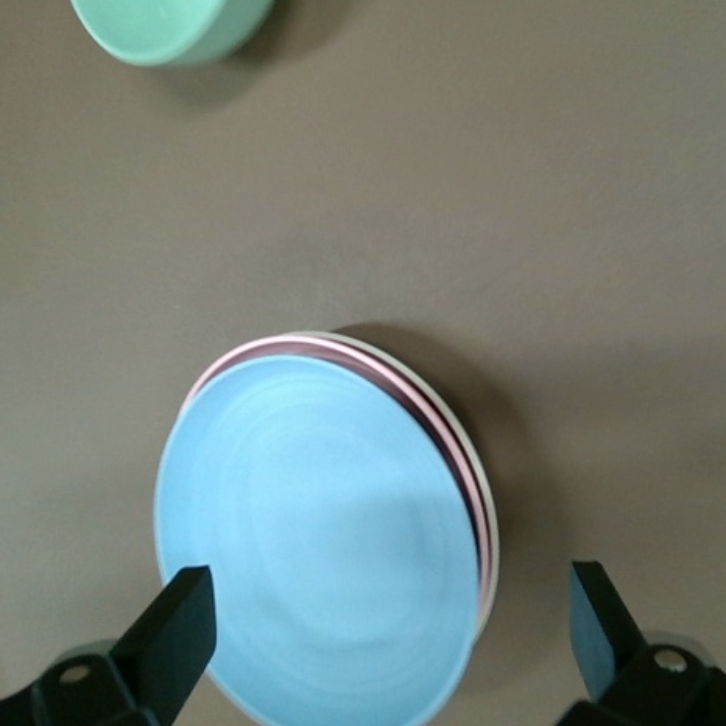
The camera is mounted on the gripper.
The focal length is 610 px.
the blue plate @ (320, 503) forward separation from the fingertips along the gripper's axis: 138 mm.
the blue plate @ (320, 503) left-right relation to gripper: Left.
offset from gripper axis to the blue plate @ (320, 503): 45 mm to the left, then 32 mm down.
